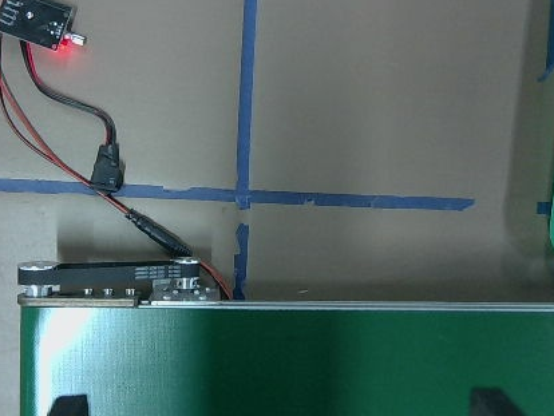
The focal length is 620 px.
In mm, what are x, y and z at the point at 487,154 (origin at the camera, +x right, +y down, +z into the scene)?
(167, -43, 510)

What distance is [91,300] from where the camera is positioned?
1.337ft

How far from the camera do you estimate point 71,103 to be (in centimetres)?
46.5

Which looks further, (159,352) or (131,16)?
(131,16)

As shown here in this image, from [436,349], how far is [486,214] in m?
0.132

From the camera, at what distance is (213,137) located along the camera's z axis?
1.581ft

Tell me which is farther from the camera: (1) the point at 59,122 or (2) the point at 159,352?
(1) the point at 59,122

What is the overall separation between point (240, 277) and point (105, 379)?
0.430ft

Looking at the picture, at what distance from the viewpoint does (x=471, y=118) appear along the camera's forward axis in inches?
19.92

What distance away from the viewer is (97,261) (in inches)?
18.78

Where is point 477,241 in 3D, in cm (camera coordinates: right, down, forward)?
(15.9, 2.6, 51.3)

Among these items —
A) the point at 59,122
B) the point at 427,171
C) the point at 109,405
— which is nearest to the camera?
the point at 109,405

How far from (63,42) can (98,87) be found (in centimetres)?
4.3

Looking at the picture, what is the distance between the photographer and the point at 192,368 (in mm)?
418

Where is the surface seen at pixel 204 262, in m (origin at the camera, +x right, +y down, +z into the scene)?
(-0.057, 0.043, 0.486)

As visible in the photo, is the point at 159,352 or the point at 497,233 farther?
the point at 497,233

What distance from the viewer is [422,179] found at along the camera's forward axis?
0.504m

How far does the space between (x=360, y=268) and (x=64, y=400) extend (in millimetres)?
380

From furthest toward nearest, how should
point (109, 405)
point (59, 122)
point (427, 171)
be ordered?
point (427, 171) > point (59, 122) > point (109, 405)

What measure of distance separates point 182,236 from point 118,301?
91 mm

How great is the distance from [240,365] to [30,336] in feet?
0.464

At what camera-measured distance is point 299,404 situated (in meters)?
0.428

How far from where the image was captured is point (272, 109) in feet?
1.595
